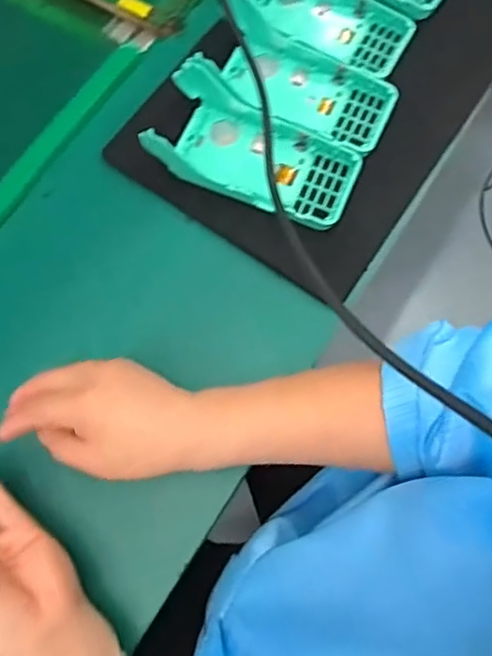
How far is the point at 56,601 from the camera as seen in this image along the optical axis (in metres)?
0.41

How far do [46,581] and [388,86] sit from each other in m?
0.46

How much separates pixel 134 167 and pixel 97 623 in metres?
0.35

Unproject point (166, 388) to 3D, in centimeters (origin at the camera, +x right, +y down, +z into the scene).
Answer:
(-5.3, 3.9, 40.9)

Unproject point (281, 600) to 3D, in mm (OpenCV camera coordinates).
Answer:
(21, 154, 356)

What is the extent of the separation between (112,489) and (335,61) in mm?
405

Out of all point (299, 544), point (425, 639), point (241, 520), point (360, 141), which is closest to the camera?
point (425, 639)

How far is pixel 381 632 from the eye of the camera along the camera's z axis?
0.30m

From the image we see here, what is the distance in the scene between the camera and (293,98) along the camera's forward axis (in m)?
0.51

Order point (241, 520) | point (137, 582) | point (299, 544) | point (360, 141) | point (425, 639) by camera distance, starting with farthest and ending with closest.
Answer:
point (241, 520), point (360, 141), point (137, 582), point (299, 544), point (425, 639)

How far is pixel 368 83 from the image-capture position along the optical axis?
0.51 metres

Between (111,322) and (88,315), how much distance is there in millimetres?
20

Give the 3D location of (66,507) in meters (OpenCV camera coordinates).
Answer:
(-0.129, 0.127, 0.450)

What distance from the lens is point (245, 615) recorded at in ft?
1.19

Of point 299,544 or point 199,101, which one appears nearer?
point 299,544

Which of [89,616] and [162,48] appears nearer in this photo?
[89,616]

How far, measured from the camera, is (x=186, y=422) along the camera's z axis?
0.40 meters

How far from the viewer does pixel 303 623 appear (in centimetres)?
33.4

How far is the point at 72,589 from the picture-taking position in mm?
419

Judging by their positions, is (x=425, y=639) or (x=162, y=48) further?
(x=162, y=48)

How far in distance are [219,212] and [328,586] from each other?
0.995 feet

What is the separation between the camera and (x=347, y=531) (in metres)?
0.37

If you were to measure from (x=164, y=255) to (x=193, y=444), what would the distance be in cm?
18.1
